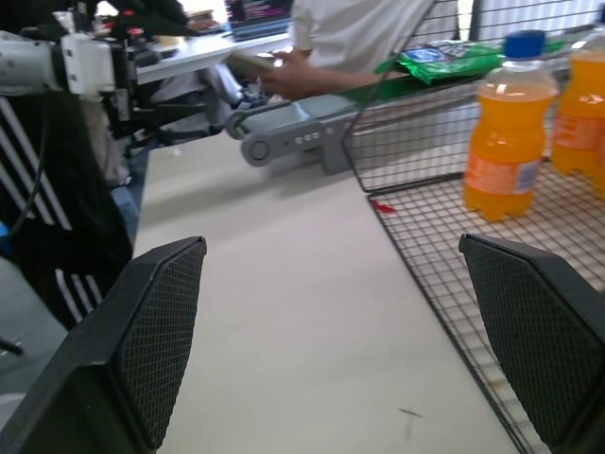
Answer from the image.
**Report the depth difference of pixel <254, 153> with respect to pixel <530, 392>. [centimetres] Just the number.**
35.1

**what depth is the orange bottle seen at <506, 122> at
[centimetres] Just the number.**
29.9

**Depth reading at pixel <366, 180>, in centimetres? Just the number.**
45.0

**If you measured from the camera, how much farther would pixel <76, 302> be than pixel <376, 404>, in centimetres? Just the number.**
58.4

